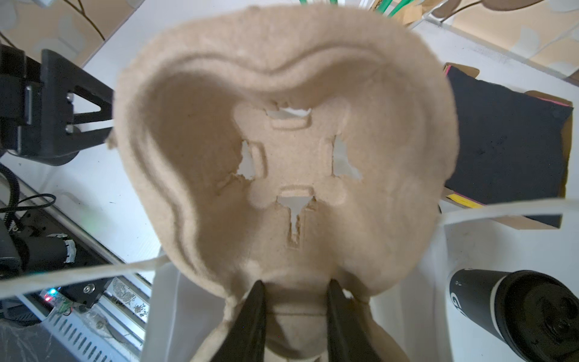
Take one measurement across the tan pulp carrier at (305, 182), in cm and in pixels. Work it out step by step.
True size ≈ 10.3 cm
Edges: (131, 182), (444, 182)
Apparent size = 444 - 131 = 313 px
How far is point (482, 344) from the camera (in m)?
0.305
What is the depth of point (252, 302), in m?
0.080
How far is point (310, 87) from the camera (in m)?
0.061
